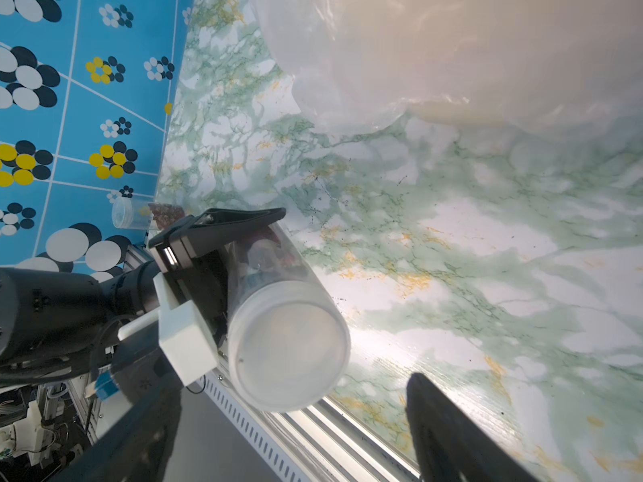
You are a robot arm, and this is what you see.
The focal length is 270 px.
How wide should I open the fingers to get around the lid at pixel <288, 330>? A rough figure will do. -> roughly 5 centimetres
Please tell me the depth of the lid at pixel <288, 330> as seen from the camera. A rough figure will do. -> roughly 11 centimetres
